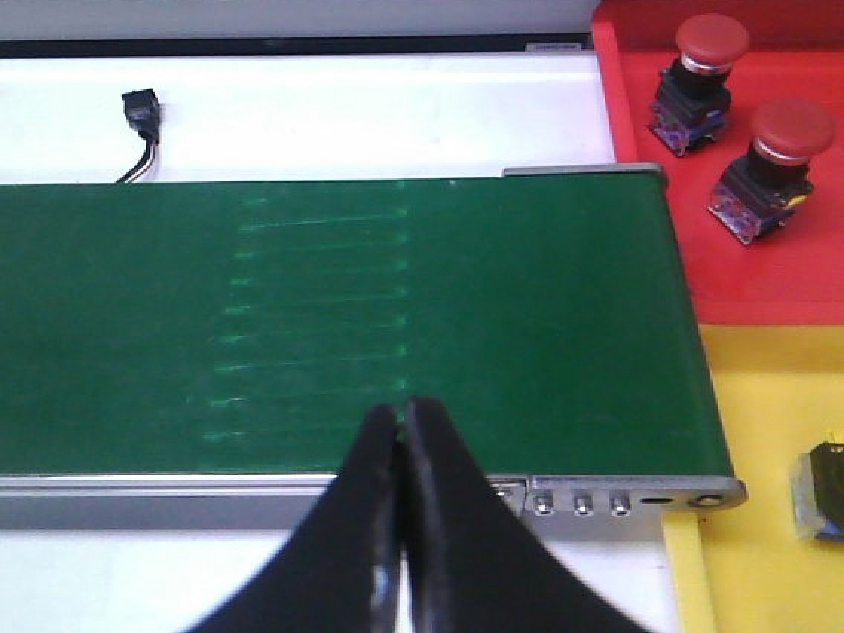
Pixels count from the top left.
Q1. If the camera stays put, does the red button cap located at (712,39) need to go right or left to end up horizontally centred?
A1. left

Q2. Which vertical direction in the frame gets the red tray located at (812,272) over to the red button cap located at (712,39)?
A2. up

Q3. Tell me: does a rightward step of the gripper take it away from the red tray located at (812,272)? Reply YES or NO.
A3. NO

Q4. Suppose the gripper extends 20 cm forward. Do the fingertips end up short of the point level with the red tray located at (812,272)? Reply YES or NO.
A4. YES

